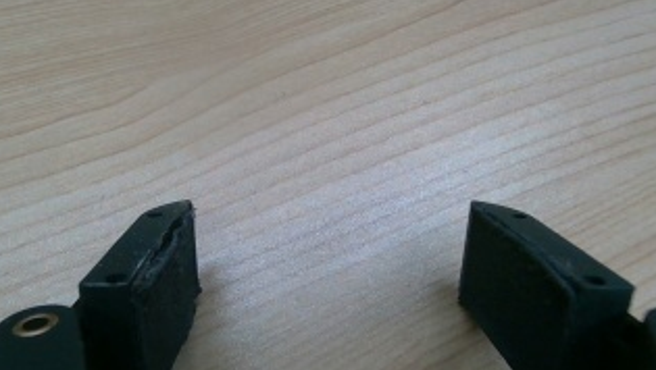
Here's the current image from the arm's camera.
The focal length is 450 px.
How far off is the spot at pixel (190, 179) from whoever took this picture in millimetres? 118mm
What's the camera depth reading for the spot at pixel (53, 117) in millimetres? 125mm
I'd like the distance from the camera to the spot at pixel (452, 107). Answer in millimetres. 140mm
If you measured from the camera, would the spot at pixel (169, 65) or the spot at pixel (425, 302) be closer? the spot at pixel (425, 302)
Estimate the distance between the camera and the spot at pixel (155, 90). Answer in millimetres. 134mm
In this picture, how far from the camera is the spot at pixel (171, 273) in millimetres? 75mm
